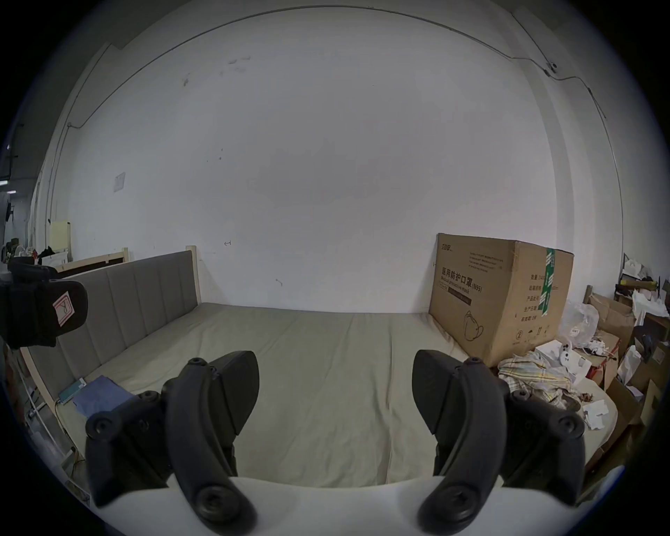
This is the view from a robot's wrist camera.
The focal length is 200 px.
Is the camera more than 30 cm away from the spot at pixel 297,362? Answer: Yes
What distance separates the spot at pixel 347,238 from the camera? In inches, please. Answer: The depth is 42.2 in.
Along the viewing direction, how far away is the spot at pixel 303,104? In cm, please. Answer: I'd estimate 91.5 cm.
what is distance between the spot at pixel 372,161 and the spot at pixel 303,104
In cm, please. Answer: Roughly 56.1 cm.
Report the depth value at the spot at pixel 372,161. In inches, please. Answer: Its depth is about 38.6 in.
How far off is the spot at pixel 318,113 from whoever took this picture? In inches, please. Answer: It's roughly 36.5 in from the lens.
